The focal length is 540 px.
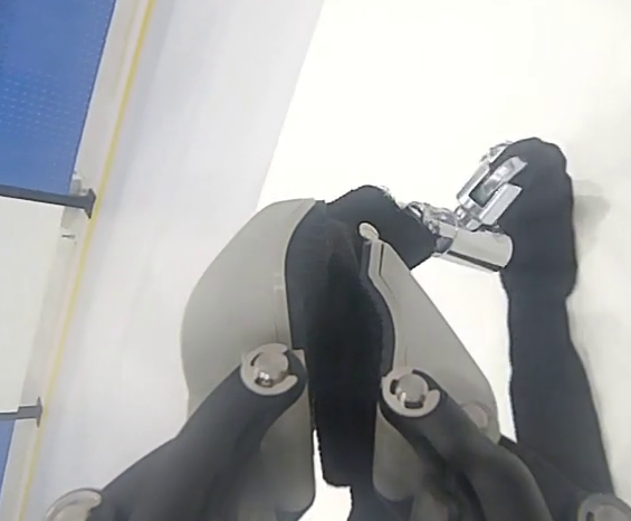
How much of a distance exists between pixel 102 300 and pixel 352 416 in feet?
9.339

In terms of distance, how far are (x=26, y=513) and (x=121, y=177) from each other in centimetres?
234.0

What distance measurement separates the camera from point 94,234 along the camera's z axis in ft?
9.731

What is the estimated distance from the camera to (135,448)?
2222 millimetres

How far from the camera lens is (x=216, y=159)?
1.944 m

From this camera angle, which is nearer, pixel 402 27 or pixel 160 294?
pixel 402 27

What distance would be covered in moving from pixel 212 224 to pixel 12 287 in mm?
1779

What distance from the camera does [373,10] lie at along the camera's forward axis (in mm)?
389

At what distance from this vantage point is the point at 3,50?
2507 millimetres

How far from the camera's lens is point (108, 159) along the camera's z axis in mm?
2892

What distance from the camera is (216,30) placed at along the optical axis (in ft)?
6.784

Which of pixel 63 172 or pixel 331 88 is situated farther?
pixel 63 172

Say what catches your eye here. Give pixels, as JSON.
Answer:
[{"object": "cable lock", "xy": [545, 291]}]

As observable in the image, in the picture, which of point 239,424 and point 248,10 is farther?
point 248,10

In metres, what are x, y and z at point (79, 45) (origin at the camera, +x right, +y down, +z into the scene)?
(-1.177, -1.073, 2.688)

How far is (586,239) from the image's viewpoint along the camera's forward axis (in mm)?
248

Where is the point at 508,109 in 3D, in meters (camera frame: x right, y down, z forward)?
(0.107, -0.084, 0.289)

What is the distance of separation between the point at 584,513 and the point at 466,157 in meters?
0.262
